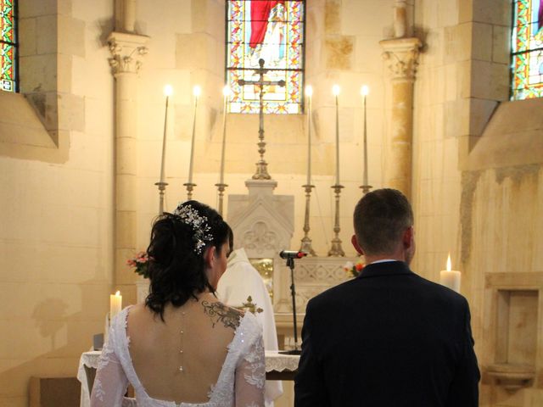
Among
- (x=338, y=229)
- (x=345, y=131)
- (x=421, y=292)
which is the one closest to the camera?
(x=421, y=292)

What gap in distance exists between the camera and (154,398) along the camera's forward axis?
8.64 ft

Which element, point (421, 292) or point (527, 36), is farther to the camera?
point (527, 36)

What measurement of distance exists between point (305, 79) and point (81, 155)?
2376mm

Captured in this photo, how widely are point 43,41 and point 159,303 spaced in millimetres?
6608

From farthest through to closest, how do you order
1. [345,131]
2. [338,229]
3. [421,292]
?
[345,131], [338,229], [421,292]

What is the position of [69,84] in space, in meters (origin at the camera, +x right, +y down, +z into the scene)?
(-1.82, -1.08, 8.69)

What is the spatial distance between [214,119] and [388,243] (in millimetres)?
7075

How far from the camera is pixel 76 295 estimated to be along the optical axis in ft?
27.9

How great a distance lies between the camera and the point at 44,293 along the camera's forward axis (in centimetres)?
833

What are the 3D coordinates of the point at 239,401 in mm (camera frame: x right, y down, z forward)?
(-88, 546, 2654)

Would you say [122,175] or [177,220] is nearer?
[177,220]

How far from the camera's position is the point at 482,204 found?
27.2 ft

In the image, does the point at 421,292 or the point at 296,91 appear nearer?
the point at 421,292

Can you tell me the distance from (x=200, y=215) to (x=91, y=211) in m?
6.10

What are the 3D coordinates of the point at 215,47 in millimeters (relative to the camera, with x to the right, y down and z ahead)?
(-545, -1535, 9445)

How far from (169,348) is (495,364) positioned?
19.1ft

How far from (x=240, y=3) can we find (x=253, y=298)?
484 cm

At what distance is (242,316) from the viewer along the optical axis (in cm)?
268

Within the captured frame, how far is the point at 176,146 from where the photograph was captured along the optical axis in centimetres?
906

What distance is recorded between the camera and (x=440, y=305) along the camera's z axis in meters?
2.38

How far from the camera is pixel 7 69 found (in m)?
8.93

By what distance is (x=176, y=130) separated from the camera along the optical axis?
29.9 feet
